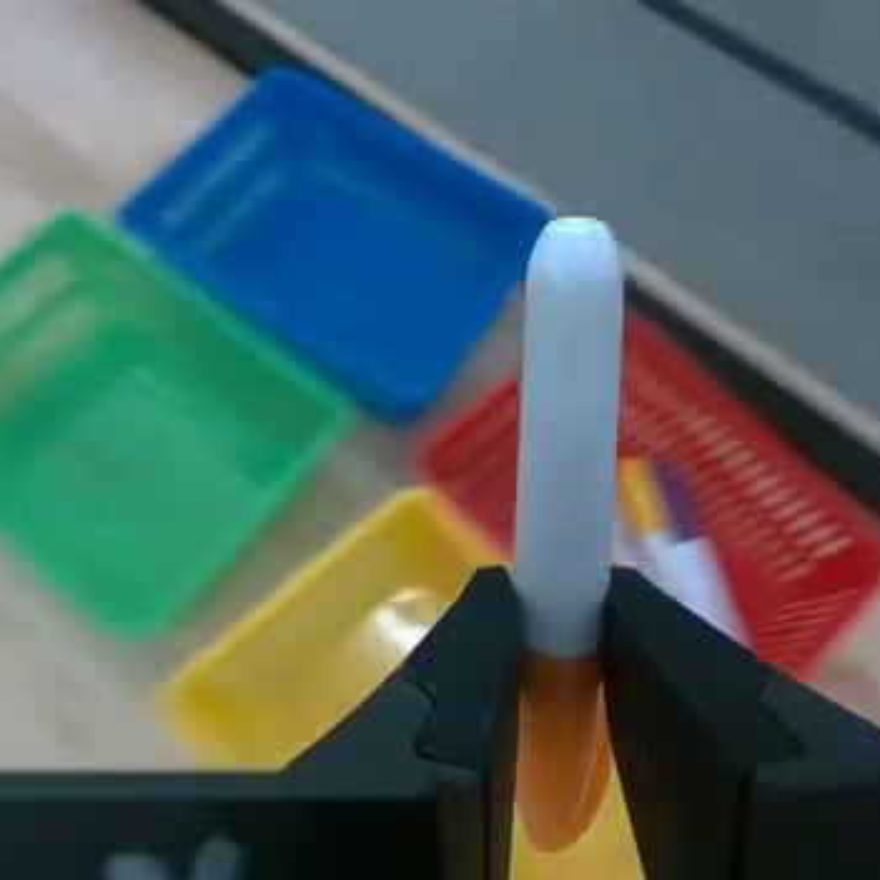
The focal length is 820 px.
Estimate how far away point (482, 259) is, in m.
0.39
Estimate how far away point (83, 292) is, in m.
0.35
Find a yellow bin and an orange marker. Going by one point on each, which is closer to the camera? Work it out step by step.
Yellow bin: at (272, 685), depth ≈ 30.5 cm
Orange marker: at (572, 272), depth ≈ 9.4 cm
Comparison: 9.4 < 30.5
Closer to the camera: orange marker
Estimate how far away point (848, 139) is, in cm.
161.4
